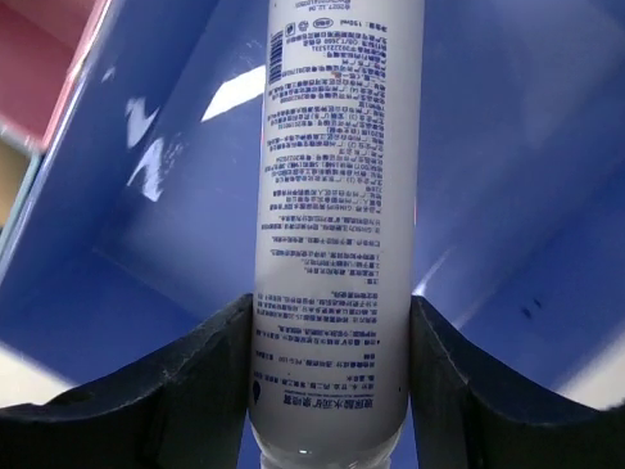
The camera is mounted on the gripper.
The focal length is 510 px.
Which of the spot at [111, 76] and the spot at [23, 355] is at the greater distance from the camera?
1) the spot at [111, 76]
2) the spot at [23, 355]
2
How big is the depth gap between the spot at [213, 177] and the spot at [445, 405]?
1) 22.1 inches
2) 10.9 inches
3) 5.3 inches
3
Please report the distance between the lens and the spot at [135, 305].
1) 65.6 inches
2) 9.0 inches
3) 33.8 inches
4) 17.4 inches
2
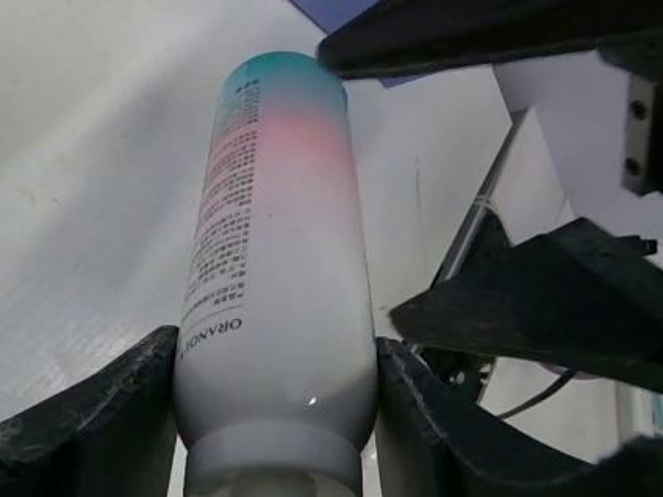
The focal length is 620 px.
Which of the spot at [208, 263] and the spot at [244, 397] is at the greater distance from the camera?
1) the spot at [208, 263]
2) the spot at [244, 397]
1
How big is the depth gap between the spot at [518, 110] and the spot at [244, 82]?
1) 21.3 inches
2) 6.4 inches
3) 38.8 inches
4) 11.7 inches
1
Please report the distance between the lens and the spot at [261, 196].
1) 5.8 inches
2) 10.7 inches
1
